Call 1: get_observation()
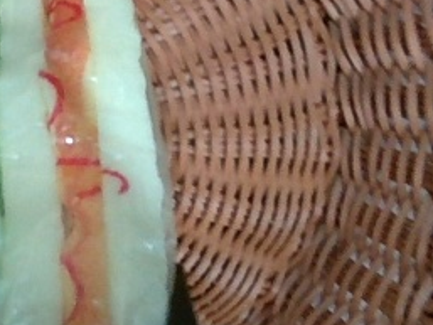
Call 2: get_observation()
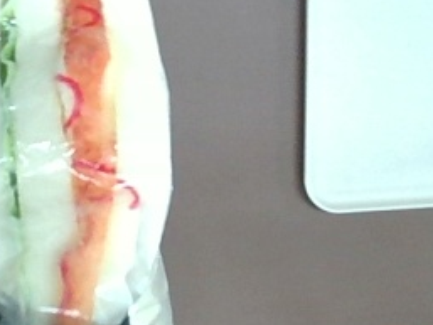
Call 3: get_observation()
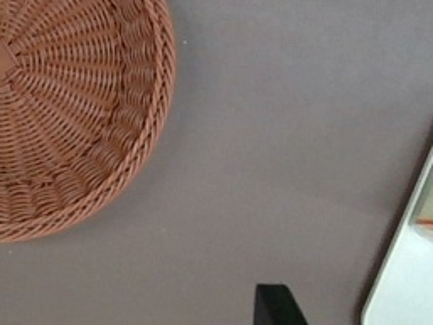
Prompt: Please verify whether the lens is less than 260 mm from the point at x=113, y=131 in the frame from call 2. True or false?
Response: True

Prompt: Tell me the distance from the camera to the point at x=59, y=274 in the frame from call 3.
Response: 599 mm

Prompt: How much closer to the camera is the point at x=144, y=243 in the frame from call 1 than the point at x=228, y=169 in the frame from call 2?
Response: 479 mm

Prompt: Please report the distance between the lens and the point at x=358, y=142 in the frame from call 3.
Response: 634 mm

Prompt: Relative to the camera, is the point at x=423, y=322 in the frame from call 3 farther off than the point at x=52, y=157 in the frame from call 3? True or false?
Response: True

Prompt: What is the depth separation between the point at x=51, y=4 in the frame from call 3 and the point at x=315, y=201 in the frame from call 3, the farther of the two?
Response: 110 mm

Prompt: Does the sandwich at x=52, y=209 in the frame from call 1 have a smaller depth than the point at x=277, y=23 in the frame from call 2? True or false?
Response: True

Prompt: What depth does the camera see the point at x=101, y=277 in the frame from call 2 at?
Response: 130 mm

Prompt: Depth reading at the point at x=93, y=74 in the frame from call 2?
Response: 134 mm

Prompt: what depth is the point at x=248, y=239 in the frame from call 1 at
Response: 230 mm

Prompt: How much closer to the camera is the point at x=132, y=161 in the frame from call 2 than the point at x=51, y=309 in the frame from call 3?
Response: 472 mm

